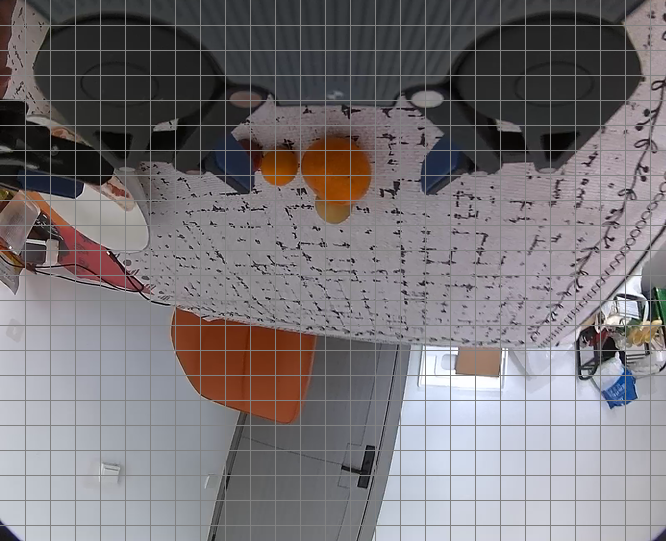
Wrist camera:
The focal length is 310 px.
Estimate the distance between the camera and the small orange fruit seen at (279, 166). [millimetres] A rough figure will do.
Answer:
188
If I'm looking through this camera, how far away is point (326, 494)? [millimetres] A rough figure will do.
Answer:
1258
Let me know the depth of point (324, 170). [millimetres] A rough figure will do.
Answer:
166
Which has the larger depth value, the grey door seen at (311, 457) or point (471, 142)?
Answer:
grey door seen at (311, 457)
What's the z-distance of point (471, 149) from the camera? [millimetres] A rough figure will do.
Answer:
78
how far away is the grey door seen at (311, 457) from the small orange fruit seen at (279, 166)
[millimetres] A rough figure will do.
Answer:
1616
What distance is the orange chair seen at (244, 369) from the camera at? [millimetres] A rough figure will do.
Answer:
778
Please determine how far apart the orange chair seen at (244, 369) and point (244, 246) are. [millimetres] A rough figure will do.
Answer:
583
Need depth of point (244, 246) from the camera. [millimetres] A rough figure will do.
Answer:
304
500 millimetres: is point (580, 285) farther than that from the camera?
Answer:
No
